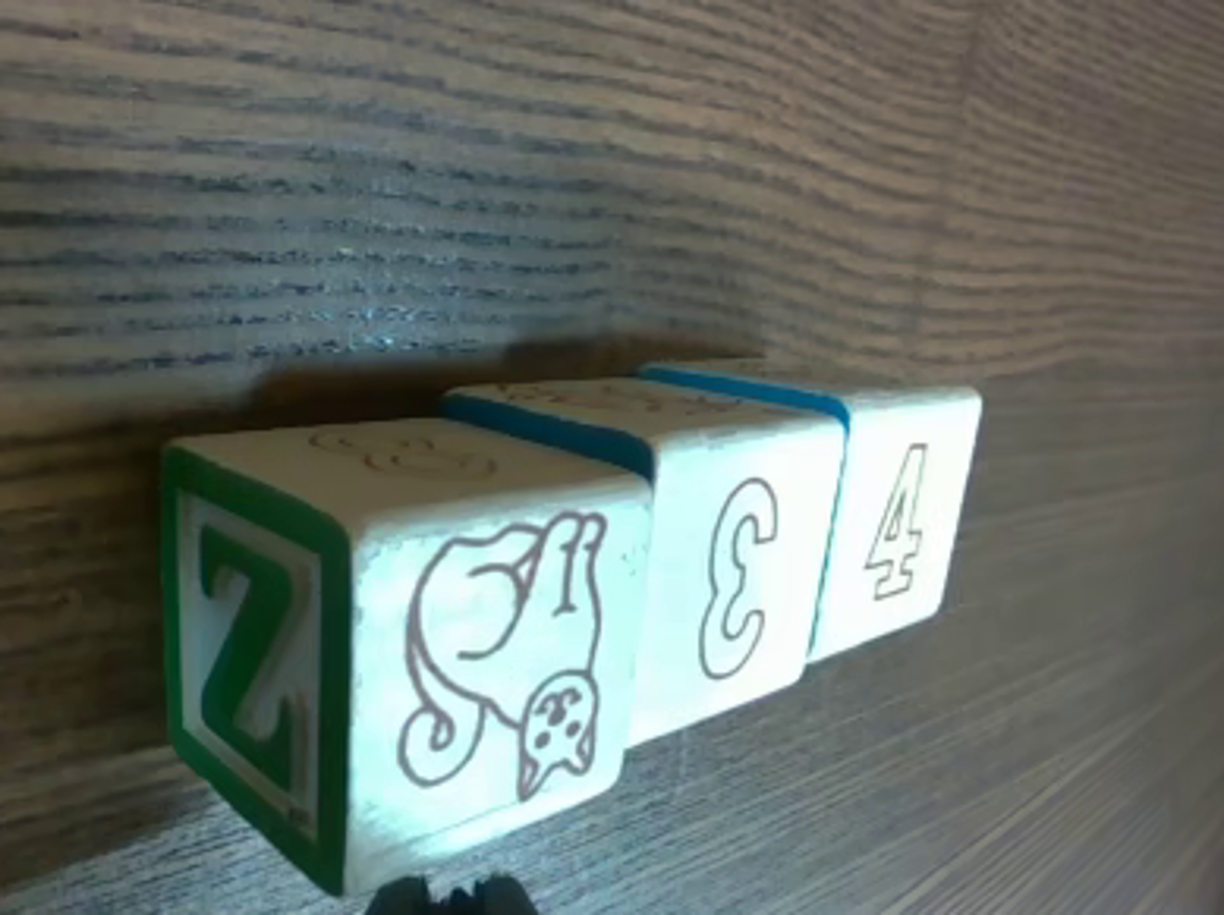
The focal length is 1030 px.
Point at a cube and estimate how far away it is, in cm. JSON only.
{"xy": [401, 554], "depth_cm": 6.8}
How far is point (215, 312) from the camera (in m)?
0.088
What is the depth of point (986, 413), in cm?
19.1
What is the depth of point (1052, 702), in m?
0.264
